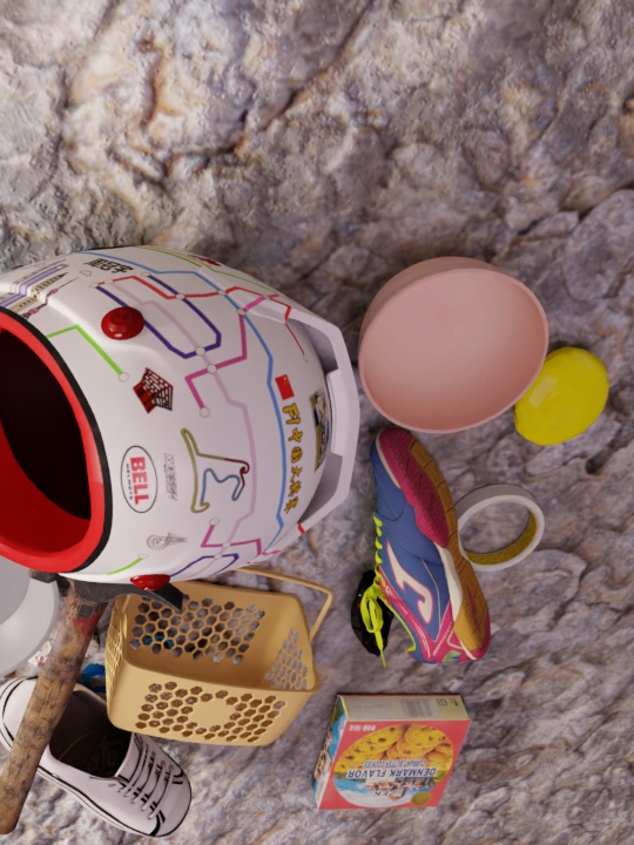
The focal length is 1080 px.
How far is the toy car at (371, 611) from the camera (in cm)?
105.0
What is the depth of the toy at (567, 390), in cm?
93.8
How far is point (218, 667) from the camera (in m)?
0.907
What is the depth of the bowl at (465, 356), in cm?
86.5
